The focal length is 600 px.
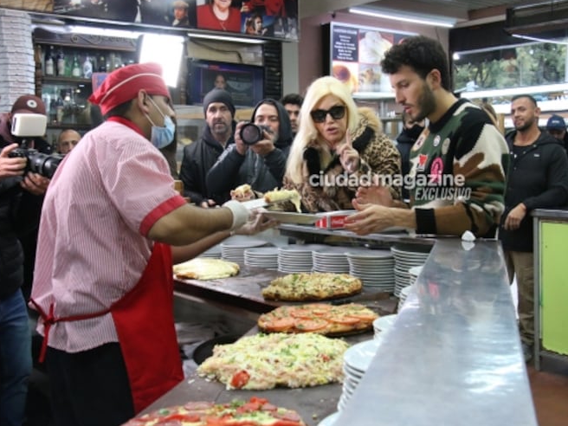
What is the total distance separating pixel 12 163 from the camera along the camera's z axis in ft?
8.79

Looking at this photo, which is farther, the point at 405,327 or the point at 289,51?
the point at 289,51

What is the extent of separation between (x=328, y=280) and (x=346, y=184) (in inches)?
31.6

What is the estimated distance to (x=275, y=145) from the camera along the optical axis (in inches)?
178

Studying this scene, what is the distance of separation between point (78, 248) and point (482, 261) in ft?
4.23

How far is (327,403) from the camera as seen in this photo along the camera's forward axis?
1673mm

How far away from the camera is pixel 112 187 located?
74.5 inches

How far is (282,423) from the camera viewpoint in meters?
1.42

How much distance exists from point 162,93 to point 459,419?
1.79m

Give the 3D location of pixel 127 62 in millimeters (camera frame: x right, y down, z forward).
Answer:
(-1713, -1647, 6637)

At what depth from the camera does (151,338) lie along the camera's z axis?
2.11 metres

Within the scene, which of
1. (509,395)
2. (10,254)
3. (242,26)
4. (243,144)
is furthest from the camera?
(242,26)

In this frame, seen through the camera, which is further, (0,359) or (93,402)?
(0,359)

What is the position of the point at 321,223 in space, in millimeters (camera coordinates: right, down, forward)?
(181, 52, 2905)

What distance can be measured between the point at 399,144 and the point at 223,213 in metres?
3.36

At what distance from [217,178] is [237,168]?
0.17 metres

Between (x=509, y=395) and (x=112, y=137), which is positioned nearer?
(x=509, y=395)

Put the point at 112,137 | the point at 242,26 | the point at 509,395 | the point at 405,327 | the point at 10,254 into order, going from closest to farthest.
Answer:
the point at 509,395
the point at 405,327
the point at 112,137
the point at 10,254
the point at 242,26

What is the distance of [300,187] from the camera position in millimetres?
3742

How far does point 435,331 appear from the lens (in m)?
1.10

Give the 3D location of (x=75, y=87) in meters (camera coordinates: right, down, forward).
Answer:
(-2.16, -1.31, 6.28)

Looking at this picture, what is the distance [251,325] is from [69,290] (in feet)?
4.30

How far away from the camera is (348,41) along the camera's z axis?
9.61m
